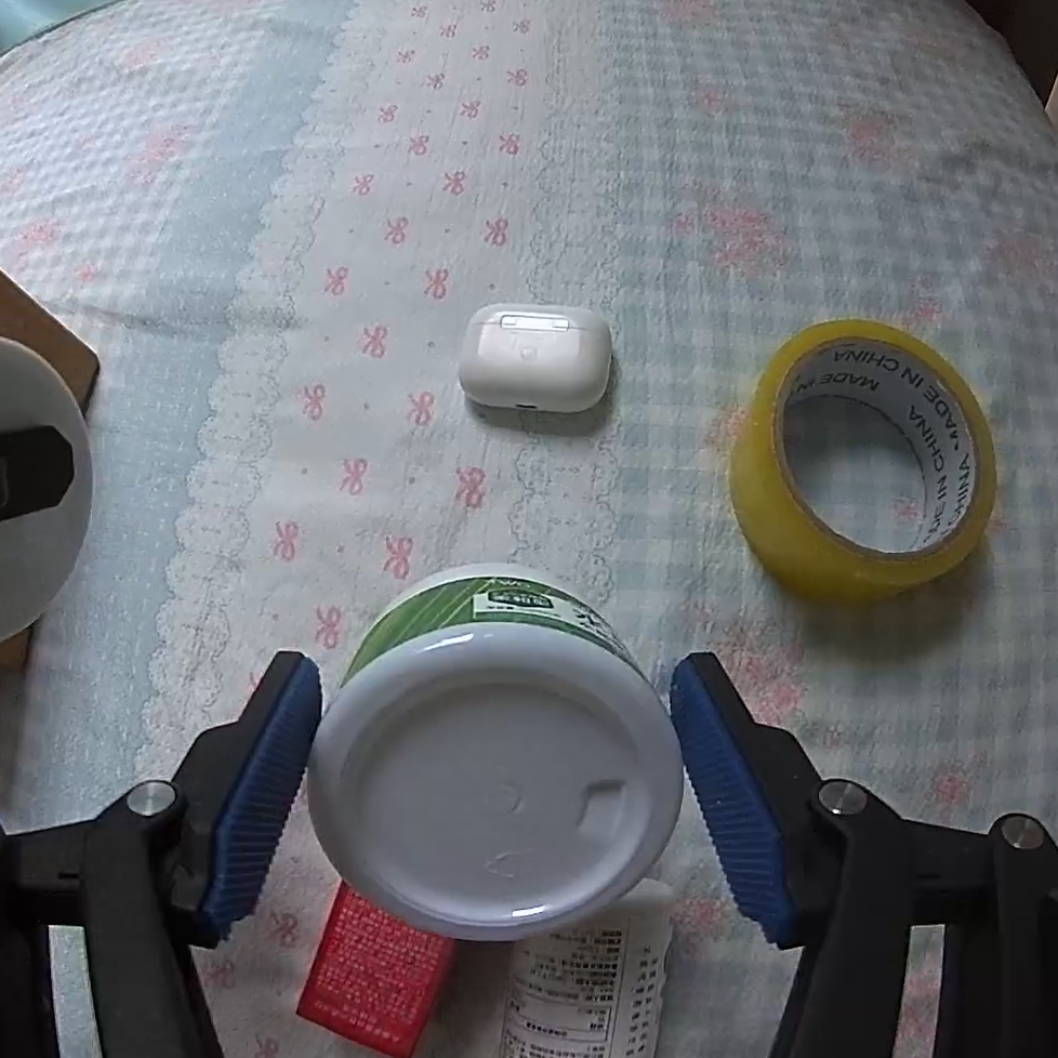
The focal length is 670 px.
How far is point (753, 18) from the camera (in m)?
0.316
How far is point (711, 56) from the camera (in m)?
0.307
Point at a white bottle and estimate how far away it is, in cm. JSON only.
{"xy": [583, 1023], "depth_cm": 14.1}
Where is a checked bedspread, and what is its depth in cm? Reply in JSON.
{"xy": [599, 136], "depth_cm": 29.4}
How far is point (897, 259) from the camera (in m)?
0.248
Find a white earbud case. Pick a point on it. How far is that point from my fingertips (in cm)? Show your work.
Where the fingertips would meet: pixel (495, 679), depth: about 12.9 cm
White earbud case: pixel (537, 355), depth: about 24.2 cm
Ahead = object depth - fingertip depth = 24.2 - 12.9 = 11.3 cm
Right of the fingertips: about 1.6 cm
Down from the fingertips: about -8.9 cm
Straight-line distance = sqrt(ahead^2 + right^2 + down^2) = sqrt(11.3^2 + 1.6^2 + (-8.9)^2) = 14.5 cm
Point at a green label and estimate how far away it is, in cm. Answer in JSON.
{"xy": [497, 780], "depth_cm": 9.1}
